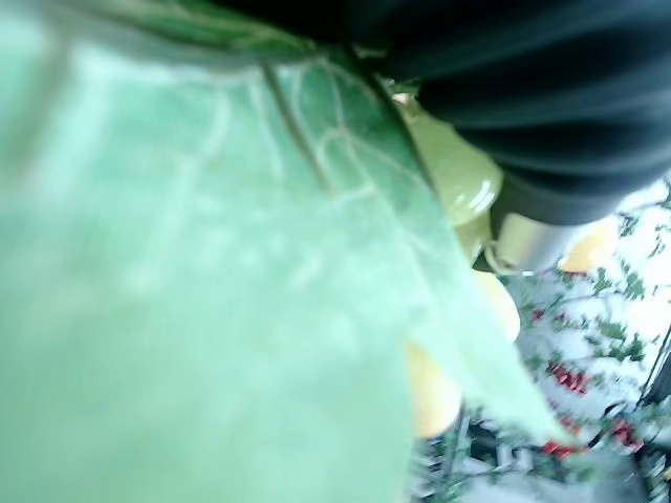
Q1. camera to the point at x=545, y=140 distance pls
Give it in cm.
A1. 7.1 cm.

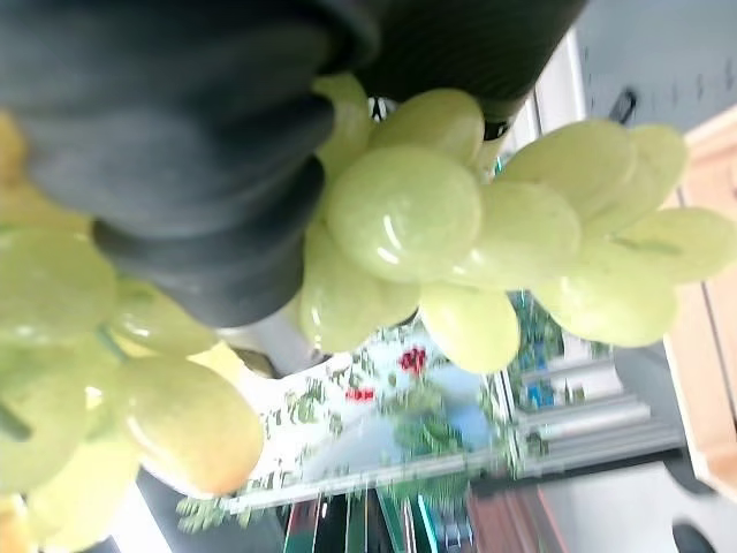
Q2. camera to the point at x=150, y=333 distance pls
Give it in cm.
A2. 7.4 cm.

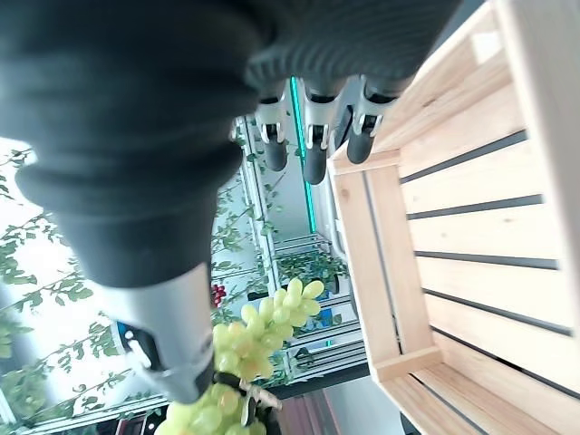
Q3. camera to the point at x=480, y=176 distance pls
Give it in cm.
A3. 32.9 cm.

